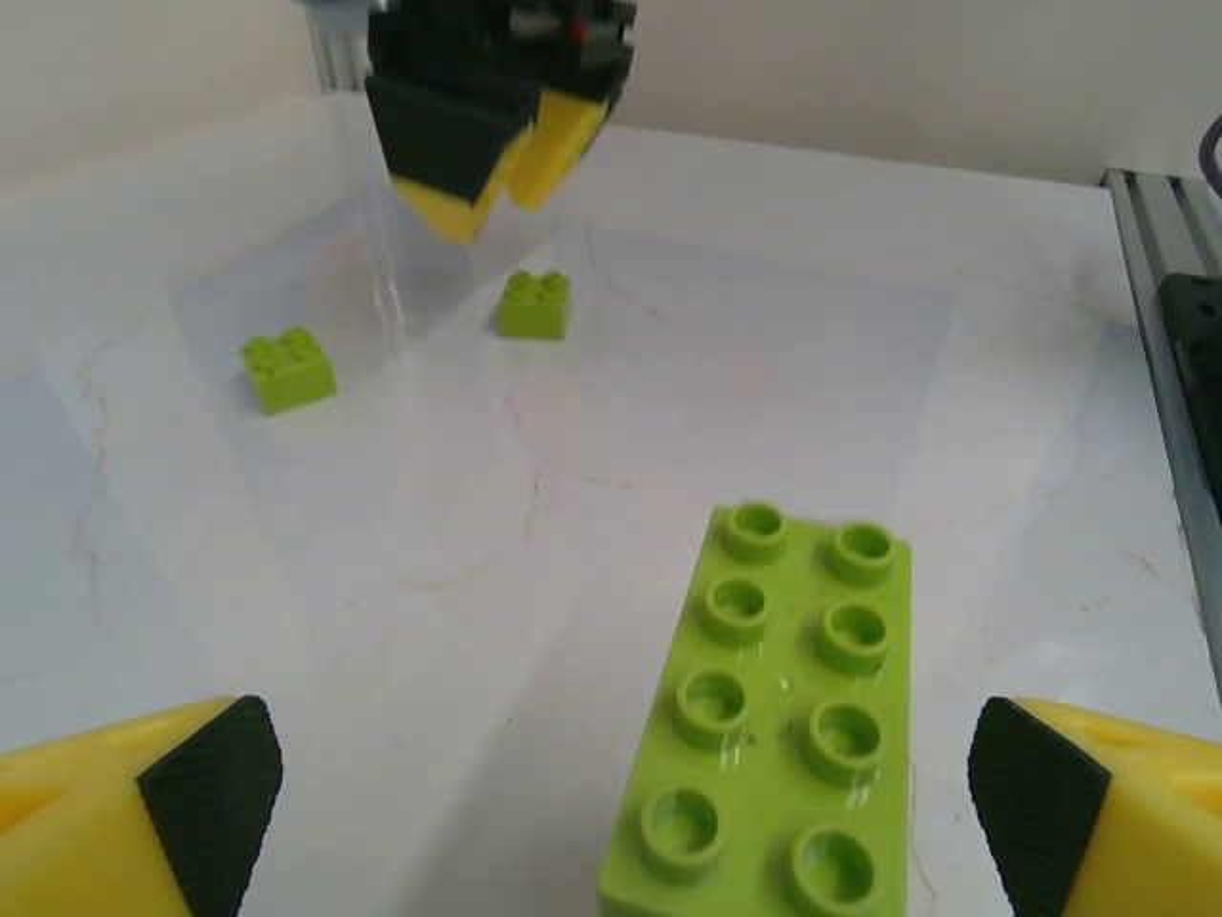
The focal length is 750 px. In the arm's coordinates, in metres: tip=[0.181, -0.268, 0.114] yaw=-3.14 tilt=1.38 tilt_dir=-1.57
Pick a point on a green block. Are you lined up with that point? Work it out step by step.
Green block: at (766, 797)
Where the gripper would land if it went straight down: (624, 736)
Error right in the picture: about 0.016 m
Error up in the picture: about -0.009 m
Picture right, in the arm's axes = (cos(yaw), sin(yaw)) = (cos(-3.14), sin(-3.14)) = (-1.000, -0.002)
Picture up, in the arm's axes = (-sin(yaw), cos(yaw)) = (0.002, -1.000)
Move = error right * picture right + error up * picture up = 0.016 * (-1.000, -0.002) + (-0.009) * (0.002, -1.000) = (-0.016, 0.009) m
Target = tip + move = (0.181, -0.268) + (-0.016, 0.009) = (0.165, -0.259) m
Distance to move = sqrt((-0.016)^2 + 0.009^2) = 0.018 m
Lined up (within 0.02 m)? 0.018 < 0.02, so yes
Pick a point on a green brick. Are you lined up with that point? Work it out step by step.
Green brick: at (531, 310)
Where the gripper would land if it went straight down: (624, 736)
Error right in the picture: about -0.043 m
Error up in the picture: about 0.281 m
Picture right, in the arm's axes = (cos(yaw), sin(yaw)) = (cos(-3.14), sin(-3.14)) = (-1.000, -0.002)
Picture up, in the arm's axes = (-sin(yaw), cos(yaw)) = (0.002, -1.000)
Move = error right * picture right + error up * picture up = -0.043 * (-1.000, -0.002) + 0.281 * (0.002, -1.000) = (0.044, -0.281) m
Target = tip + move = (0.181, -0.268) + (0.044, -0.281) = (0.225, -0.549) m
Distance to move = sqrt(0.044^2 + (-0.281)^2) = 0.284 m
Lined up (within 0.02 m)? 0.284 >= 0.02, so no
